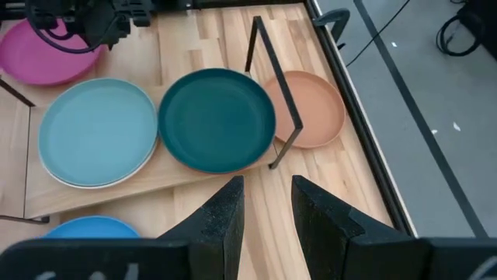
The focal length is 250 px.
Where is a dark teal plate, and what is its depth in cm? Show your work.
Pixel: (217, 119)
Edges: (158, 120), (275, 120)
Span in the image = 275 - 158 = 117 px
True span: about 19.1 cm
Distance = focal length * true span / span in the image = 250 * 19.1 / 117 = 40.8 cm
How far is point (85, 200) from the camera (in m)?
0.387
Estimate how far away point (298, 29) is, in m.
0.652
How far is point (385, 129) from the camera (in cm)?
156.7
